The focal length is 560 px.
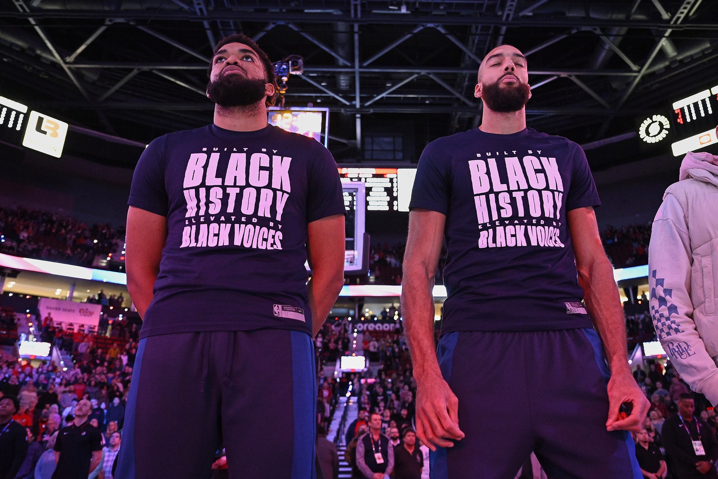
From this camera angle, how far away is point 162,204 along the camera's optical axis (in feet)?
7.44

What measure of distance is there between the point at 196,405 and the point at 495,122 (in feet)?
5.32

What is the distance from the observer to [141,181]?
225cm

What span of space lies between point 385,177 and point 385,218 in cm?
938

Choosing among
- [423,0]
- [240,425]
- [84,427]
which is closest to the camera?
[240,425]

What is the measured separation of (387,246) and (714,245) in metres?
25.8

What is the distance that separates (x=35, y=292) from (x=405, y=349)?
17.5m

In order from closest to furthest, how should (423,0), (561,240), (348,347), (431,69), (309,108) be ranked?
(561,240) → (309,108) → (423,0) → (431,69) → (348,347)

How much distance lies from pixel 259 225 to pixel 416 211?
2.04 feet

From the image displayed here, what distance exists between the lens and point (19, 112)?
1697 centimetres

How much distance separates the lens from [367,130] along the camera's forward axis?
83.7ft

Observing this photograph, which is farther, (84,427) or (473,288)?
(84,427)

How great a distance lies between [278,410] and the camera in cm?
177

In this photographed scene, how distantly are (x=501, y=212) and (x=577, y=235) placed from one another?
0.35 meters

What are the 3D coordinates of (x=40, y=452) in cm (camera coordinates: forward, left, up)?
(767, 438, -293)

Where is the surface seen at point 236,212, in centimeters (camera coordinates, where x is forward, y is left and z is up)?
(202, 45, 10)

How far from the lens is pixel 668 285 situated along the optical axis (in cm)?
229

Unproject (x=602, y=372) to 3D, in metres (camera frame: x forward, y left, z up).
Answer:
(1.86, -0.81, -0.44)

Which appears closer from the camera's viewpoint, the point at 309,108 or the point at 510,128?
the point at 510,128

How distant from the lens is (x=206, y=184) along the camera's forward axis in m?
2.08

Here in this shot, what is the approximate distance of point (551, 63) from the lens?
19516mm

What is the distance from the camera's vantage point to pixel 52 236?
2398cm
